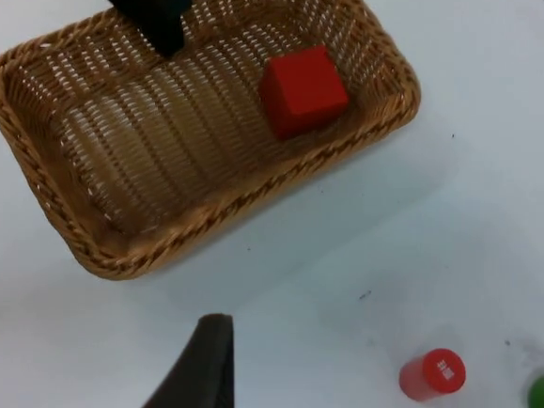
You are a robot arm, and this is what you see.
Width-wise, the cube comes in at 7.0 centimetres.
Between the cylinder and the cube, the one closer to the camera is the cylinder.
Along the camera's viewing axis, the basket is 39.0 centimetres out.
